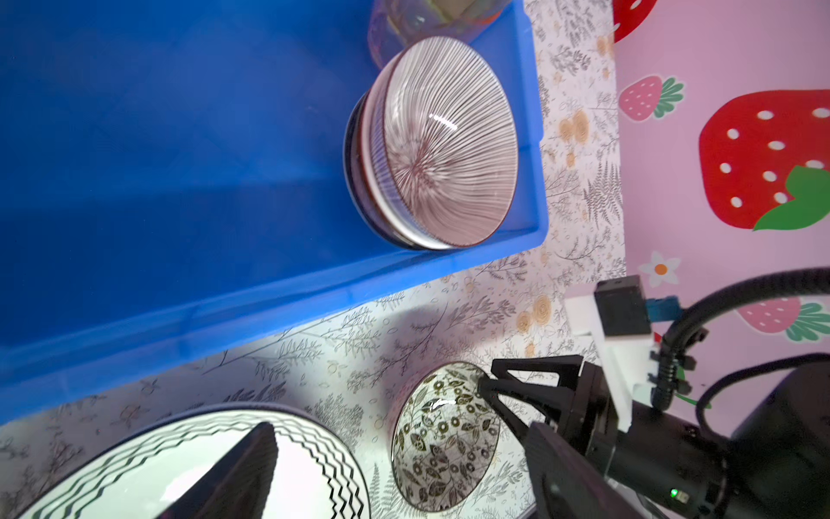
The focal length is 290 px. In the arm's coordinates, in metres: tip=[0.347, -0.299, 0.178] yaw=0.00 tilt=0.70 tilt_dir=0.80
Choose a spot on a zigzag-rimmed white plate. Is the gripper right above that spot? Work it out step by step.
Zigzag-rimmed white plate: pixel (128, 485)
Spot straight below the gripper: (296, 342)
Error right in the image ≈ -0.099 m
Error up in the image ≈ -0.063 m
Image right, in the arm's axes = (cos(yaw), sin(yaw)) = (cos(0.00), sin(0.00)) = (1.000, 0.000)
Image up, in the arm's axes = (-sin(yaw), cos(yaw)) = (0.000, 1.000)
Move = error right × image right + error up × image up = -0.099 × (1.000, 0.000) + (-0.063) × (0.000, 1.000) = (-0.099, -0.063) m
New position = tip + move = (0.347, -0.299) + (-0.099, -0.063) = (0.248, -0.362) m
Distance to move = √((-0.099)² + (-0.063)²) = 0.117 m
Lined up (within 0.02 m)? 0.117 ≥ 0.02, so no
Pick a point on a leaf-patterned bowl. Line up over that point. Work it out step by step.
Leaf-patterned bowl: pixel (445, 440)
Spot straight below the gripper: (296, 342)
Error right in the image ≈ 0.137 m
Error up in the image ≈ -0.102 m
Image right, in the arm's axes = (cos(yaw), sin(yaw)) = (cos(0.00), sin(0.00)) = (1.000, 0.000)
Image up, in the arm's axes = (-sin(yaw), cos(yaw)) = (0.000, 1.000)
Move = error right × image right + error up × image up = 0.137 × (1.000, 0.000) + (-0.102) × (0.000, 1.000) = (0.137, -0.102) m
New position = tip + move = (0.347, -0.299) + (0.137, -0.102) = (0.484, -0.401) m
Distance to move = √(0.137² + (-0.102)²) = 0.171 m
Lined up already (within 0.02 m)? 0.171 ≥ 0.02, so no
